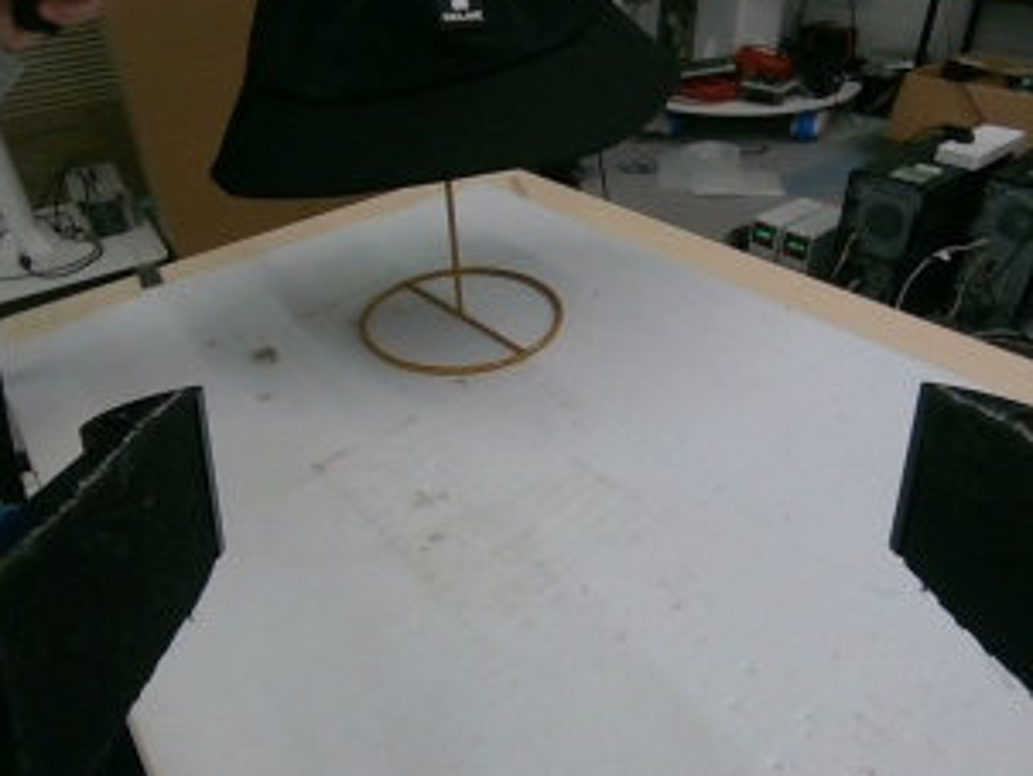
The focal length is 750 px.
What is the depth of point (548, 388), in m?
0.51
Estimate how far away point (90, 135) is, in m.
2.54
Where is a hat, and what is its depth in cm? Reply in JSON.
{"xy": [429, 76], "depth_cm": 41.3}
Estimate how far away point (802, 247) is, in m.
1.81
